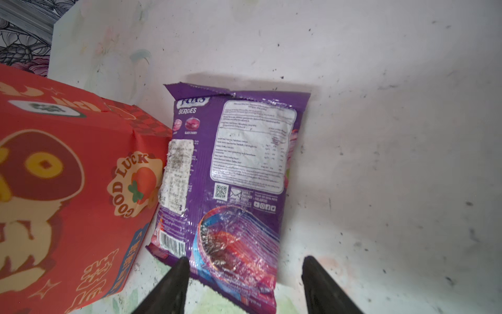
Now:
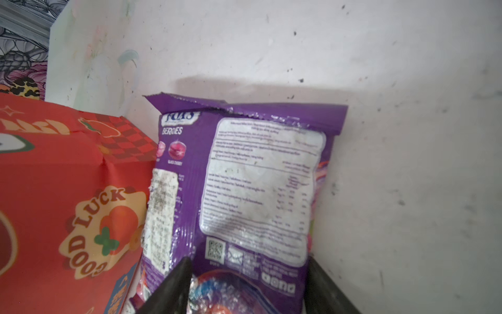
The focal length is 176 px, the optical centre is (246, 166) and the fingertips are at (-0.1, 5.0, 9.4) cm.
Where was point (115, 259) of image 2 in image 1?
[139, 209]
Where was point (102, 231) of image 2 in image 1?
[132, 183]
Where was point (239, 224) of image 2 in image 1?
[238, 171]
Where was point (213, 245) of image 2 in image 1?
[219, 188]
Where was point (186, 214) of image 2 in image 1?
[200, 167]
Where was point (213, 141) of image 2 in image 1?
[221, 116]
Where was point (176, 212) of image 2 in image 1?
[192, 167]
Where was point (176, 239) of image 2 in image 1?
[191, 186]
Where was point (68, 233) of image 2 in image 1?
[112, 178]
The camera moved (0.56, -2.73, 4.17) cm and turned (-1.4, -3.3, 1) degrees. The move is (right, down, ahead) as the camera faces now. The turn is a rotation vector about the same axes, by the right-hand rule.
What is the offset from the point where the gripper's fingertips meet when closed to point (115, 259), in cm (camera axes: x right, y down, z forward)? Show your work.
In image 1: (139, 209)
Lens distortion: small
With the camera's turn undone = (139, 209) rotated by (1.4, 3.3, -1) degrees = (154, 205)
Disparity in y = 205 - 259 = -54 px
Pixels from centre = 205 - 166 = 39 px
Depth = (focal length * move down - pixels from centre * move ahead) / disparity = (176 * (-2.73) - 39 * 4.17) / (-54) = (-480.48 - 162.63) / (-54) = -643.11 / (-54) = 11.9 cm
Right of the camera ≈ -8.8 cm
Down from the camera ≈ 5.9 cm
Offset = (right, down, depth) - fingertips = (-8.8, 5.9, 11.9) - (-0.1, 5.0, 9.4) = (-8.7, 0.9, 2.5) cm
Would closing now pinch that exact spot? no
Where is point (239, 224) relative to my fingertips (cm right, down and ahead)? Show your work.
In image 1: (238, 171)
Lens distortion: small
With the camera's turn undone = (238, 171) rotated by (1.4, 3.3, -1) degrees = (248, 167)
Disparity in y = 167 - 224 = -57 px
Pixels from centre = 167 - 166 = 1 px
Depth = (focal length * move down - pixels from centre * move ahead) / disparity = (176 * (-2.73) - 1 * 4.17) / (-57) = (-480.48 - 4.17) / (-57) = -484.65 / (-57) = 8.5 cm
Right of the camera ≈ -0.3 cm
Down from the camera ≈ 2.6 cm
Offset = (right, down, depth) - fingertips = (-0.3, 2.6, 8.5) - (-0.1, 5.0, 9.4) = (-0.2, -2.4, -0.9) cm
Would closing now pinch that exact spot? no
